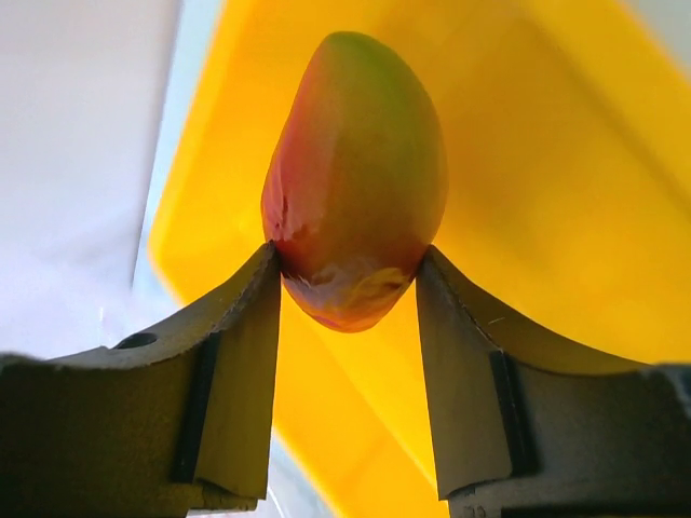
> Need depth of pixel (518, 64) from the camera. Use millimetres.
171
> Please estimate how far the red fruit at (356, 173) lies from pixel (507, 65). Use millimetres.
106
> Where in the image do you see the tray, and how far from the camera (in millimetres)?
(540, 162), 179 mm
